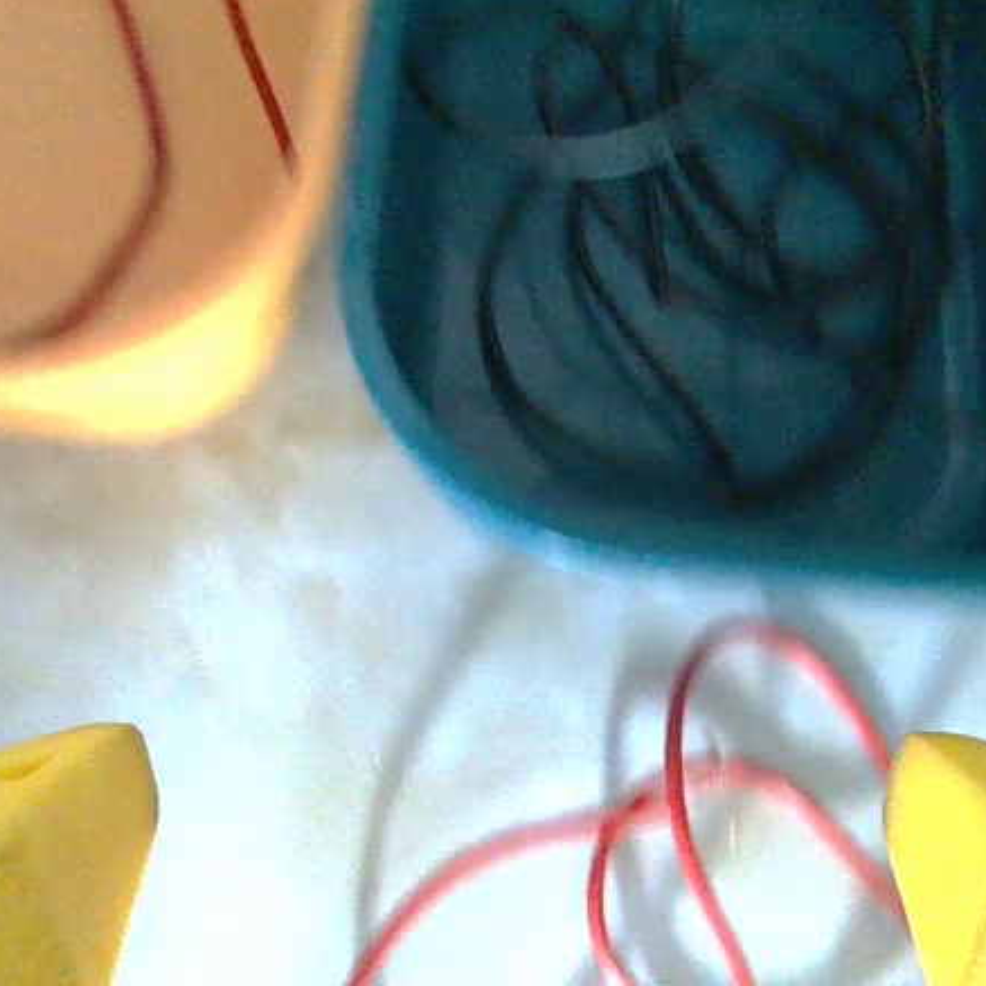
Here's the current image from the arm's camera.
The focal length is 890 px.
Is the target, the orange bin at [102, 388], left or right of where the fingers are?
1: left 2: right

1

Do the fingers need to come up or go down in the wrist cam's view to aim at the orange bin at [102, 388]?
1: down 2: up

2

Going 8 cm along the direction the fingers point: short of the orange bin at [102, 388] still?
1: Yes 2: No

2

